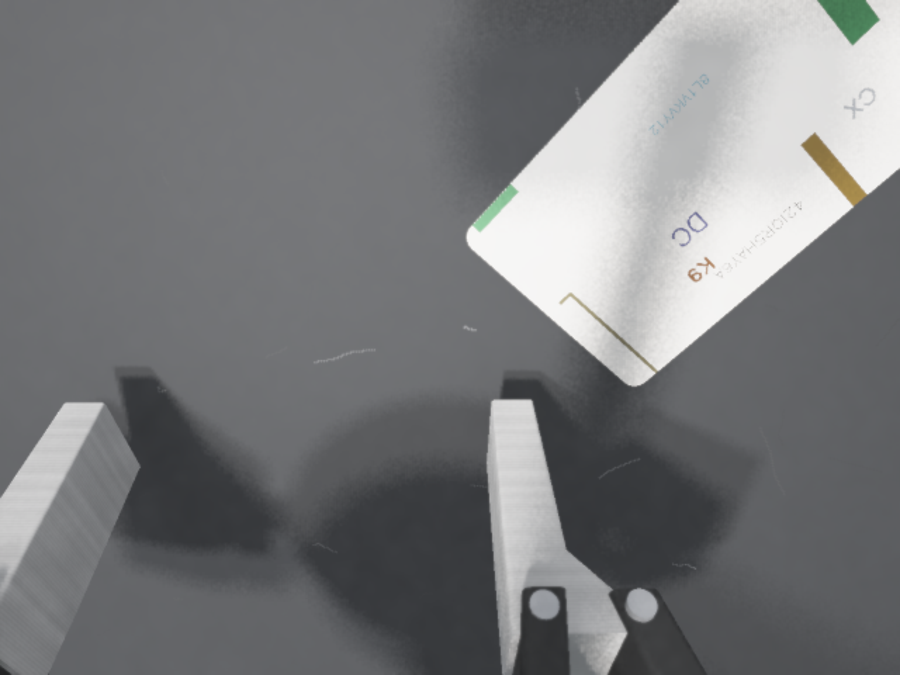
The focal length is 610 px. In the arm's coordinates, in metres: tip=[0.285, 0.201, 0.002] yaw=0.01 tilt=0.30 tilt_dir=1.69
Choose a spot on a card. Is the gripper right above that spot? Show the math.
Card: pixel (701, 170)
Where the gripper would land: (318, 409)
Gap right in the image ≈ 0.081 m
Gap up in the image ≈ 0.056 m
Image right, in the arm's axes = (cos(yaw), sin(yaw)) = (cos(0.01), sin(0.01)) = (1.000, 0.010)
Image up, in the arm's axes = (-sin(yaw), cos(yaw)) = (-0.010, 1.000)
Move = gap right × image right + gap up × image up = 0.081 × (1.000, 0.010) + 0.056 × (-0.010, 1.000) = (0.080, 0.057) m
Goal = tip + move = (0.285, 0.201) + (0.080, 0.057) = (0.365, 0.258) m
Distance to move = √(0.080² + 0.057²) = 0.098 m
Lined up (within 0.02 m)? 0.098 ≥ 0.02, so no
